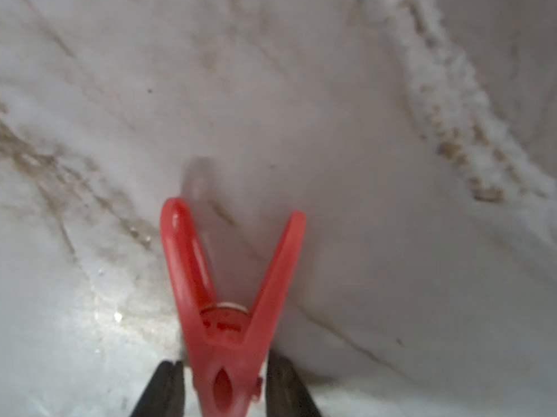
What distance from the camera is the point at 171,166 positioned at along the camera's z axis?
0.275ft

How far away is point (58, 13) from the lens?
73 mm

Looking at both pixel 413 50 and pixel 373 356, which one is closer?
pixel 413 50

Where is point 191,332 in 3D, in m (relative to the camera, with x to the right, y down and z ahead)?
(-0.020, 0.025, 0.084)

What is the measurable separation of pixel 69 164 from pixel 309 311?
0.219 feet

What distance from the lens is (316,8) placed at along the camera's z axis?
0.233 feet

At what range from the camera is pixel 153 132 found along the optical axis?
0.08m

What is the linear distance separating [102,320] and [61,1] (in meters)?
0.07

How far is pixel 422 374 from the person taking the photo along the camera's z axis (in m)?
0.10

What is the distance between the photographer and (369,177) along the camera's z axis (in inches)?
3.23

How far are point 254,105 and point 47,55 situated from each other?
0.05 meters

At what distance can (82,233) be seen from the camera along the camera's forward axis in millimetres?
92

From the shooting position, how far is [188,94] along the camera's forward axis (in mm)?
78

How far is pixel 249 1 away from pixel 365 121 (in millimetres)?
32

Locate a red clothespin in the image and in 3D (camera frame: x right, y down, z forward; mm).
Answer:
(221, 336), at (-13, 26, 85)

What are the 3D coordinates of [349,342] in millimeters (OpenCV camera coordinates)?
(16, 29, 96)
